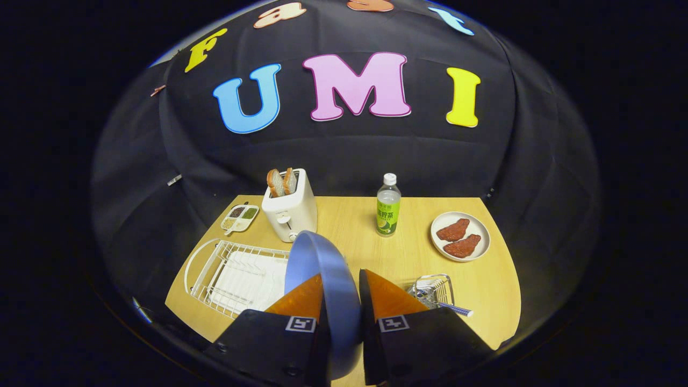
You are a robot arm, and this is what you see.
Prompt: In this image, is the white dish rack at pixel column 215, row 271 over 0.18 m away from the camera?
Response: Yes.

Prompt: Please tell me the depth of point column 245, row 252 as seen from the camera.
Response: Approximately 0.459 m.

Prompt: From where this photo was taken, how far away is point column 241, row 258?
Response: Approximately 0.439 m.

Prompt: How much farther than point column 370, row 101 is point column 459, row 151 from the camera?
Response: Approximately 0.105 m.

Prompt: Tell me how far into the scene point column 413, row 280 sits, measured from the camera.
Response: Approximately 0.367 m.

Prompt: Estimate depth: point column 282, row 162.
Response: Approximately 0.660 m.

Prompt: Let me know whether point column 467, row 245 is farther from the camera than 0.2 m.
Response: Yes.

